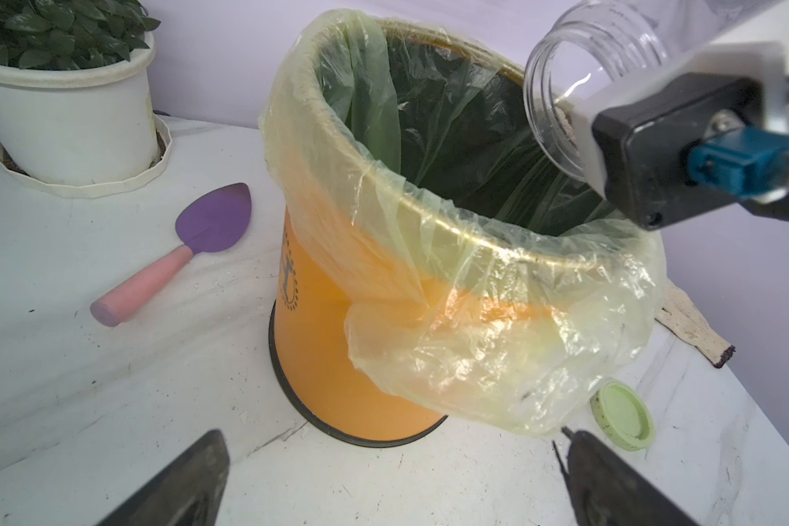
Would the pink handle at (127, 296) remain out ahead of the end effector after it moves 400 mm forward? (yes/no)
no
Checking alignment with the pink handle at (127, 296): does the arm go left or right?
Left!
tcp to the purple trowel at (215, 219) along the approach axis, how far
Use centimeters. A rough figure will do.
The purple trowel at (215, 219): 32 cm.
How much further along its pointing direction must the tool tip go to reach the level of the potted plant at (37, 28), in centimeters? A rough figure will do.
Looks like 26 cm.
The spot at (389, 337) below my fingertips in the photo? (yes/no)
No.
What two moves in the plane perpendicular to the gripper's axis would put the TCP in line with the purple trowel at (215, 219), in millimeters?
Shift 225 mm to the left and 56 mm down.
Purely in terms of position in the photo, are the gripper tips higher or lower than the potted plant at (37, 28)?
The gripper tips are lower in the photo.
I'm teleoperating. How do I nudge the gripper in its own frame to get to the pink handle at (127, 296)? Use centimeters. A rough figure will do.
Measured from the fingertips in the gripper frame, the pink handle at (127, 296) lies 24 cm to the left, 8 cm down and 19 cm forward.
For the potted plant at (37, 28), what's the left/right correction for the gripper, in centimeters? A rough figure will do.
29 cm to the left or so.
